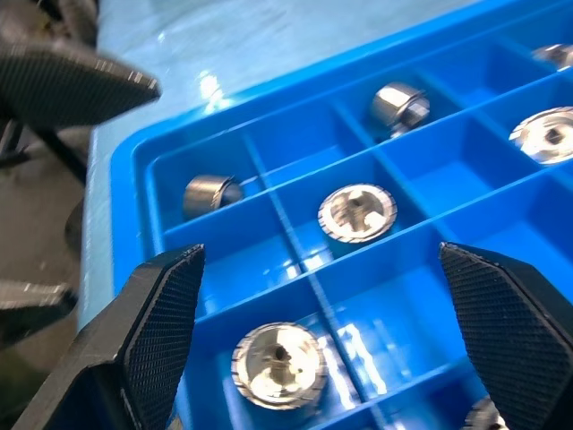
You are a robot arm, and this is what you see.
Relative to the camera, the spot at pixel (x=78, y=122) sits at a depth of 11.5 cm.
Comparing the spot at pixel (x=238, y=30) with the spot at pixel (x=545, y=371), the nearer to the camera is the spot at pixel (x=545, y=371).
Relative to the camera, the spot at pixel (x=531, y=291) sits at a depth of 7.0 cm.
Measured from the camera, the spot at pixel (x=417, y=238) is 15.4 cm away.
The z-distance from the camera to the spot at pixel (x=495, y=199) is 15.3 cm.
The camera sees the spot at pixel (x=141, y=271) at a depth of 7.8 cm.
